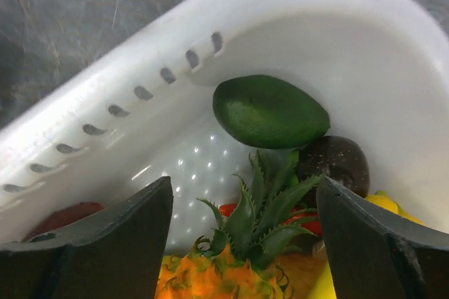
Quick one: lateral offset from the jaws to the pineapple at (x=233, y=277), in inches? 0.3 inches left
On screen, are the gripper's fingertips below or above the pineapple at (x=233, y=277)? above
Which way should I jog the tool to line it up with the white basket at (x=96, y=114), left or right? left
